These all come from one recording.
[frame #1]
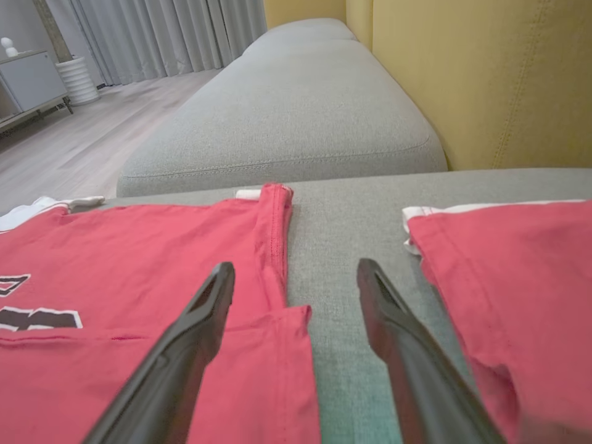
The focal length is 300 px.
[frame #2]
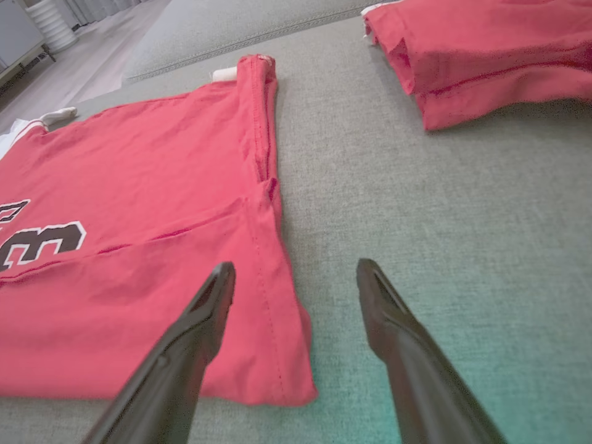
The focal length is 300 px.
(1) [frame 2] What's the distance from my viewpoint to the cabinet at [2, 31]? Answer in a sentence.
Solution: The camera sees the cabinet at [2, 31] at a depth of 203.6 centimeters.
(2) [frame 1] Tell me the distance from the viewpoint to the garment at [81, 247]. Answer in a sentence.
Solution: The distance between the lens and the garment at [81, 247] is 25.0 centimeters.
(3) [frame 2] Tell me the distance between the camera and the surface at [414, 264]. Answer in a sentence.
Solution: From where the picture was taken, the surface at [414, 264] is about 12.9 centimeters away.
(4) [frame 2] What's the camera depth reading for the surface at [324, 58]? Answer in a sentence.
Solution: The z-distance from the camera to the surface at [324, 58] is 26.1 centimeters.
